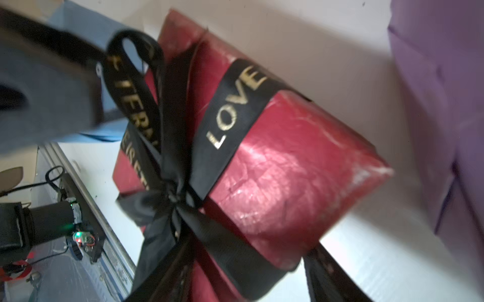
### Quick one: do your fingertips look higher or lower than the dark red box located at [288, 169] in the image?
lower

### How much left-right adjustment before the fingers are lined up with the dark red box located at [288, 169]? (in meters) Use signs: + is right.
0.017

